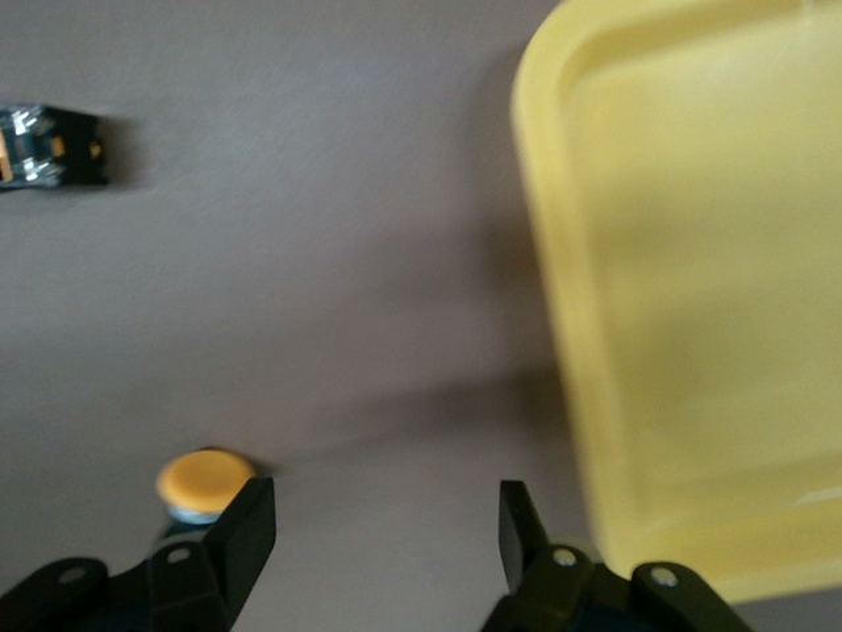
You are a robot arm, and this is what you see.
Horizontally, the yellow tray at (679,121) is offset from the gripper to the right.
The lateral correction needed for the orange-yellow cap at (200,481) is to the left.
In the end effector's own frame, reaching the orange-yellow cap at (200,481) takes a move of 9.0 cm to the left, 2.1 cm down and 6.3 cm forward.
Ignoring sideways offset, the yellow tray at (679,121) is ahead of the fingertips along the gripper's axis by 5.5 cm.
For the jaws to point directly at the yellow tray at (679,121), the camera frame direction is up.
